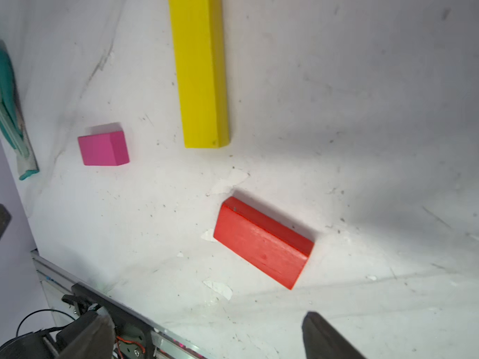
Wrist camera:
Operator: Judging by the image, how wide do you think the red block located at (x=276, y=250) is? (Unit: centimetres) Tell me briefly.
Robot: About 3.1 cm.
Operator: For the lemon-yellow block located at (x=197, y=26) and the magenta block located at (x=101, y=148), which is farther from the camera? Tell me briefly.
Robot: The magenta block, I'd say.
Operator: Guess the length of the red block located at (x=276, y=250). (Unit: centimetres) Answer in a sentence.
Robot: It comes to about 5.9 cm.
